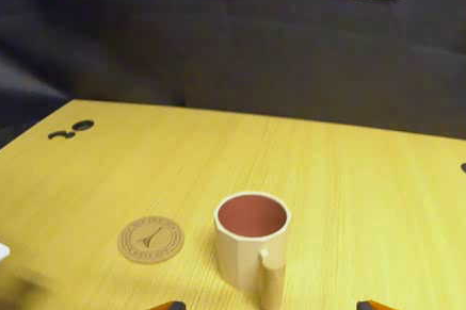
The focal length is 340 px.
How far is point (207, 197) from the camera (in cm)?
49.4
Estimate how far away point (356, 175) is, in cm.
55.9
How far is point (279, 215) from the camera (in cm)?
34.3
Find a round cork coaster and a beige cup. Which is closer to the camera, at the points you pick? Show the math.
Round cork coaster: pixel (154, 235), depth ≈ 41.7 cm
Beige cup: pixel (253, 216), depth ≈ 36.3 cm
Compare the depths: 36.3 < 41.7
Closer: beige cup
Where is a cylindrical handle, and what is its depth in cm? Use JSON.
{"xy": [272, 264], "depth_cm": 27.5}
